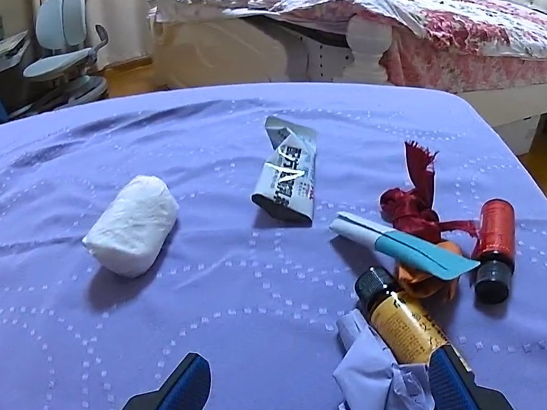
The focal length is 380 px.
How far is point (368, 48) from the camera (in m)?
0.65
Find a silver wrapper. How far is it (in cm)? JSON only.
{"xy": [287, 179], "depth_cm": 23.5}
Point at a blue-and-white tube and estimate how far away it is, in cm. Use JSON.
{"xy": [405, 246], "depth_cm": 16.6}
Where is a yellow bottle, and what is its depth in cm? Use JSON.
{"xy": [402, 318], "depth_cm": 15.6}
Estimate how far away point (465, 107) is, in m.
0.37
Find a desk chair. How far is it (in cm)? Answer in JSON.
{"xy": [60, 47], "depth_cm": 164.7}
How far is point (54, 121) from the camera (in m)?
0.36
